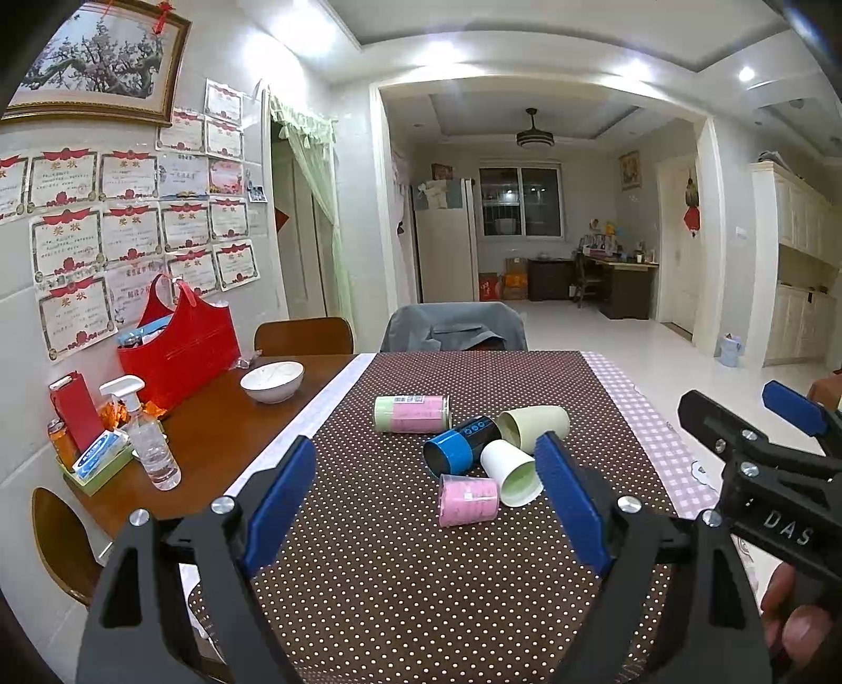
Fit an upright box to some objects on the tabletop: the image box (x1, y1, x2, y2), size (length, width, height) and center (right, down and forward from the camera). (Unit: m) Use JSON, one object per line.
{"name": "pink cup", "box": [439, 475, 499, 527], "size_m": [0.073, 0.044, 0.060], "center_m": [0.057, 0.198, 0.351]}

